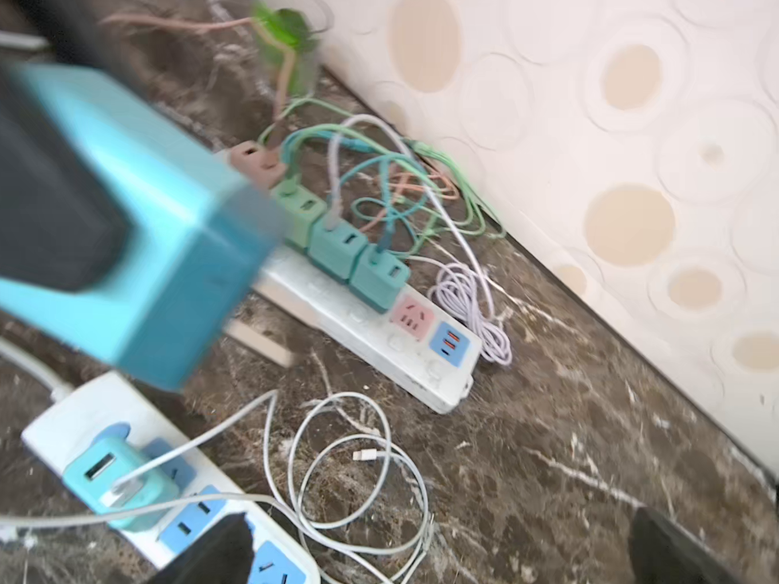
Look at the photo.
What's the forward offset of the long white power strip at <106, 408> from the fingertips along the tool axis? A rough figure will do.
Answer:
12 cm
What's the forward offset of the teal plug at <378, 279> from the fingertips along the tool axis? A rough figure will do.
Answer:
23 cm
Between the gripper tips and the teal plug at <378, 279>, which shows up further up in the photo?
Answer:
the teal plug at <378, 279>
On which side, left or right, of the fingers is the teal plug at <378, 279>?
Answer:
left
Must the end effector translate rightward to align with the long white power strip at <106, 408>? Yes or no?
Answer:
no
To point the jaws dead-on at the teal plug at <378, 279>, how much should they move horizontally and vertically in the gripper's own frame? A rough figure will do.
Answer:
left: 5 cm, down: 3 cm
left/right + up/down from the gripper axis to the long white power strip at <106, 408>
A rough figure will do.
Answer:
left: 20 cm, down: 6 cm
